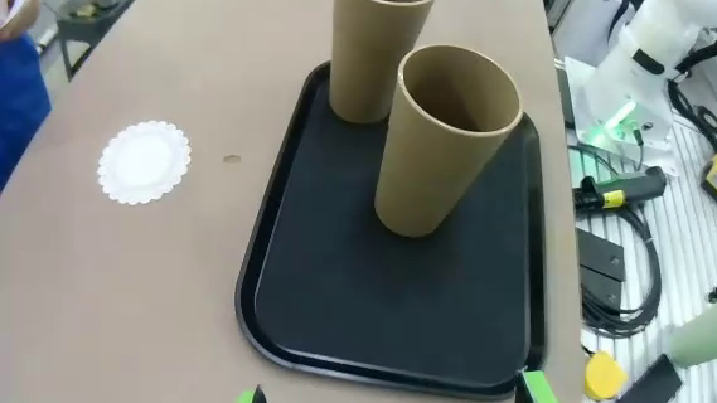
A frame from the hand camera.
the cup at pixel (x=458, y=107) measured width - 2.9 in.
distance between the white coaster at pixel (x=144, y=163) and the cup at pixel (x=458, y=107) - 11.6 in.
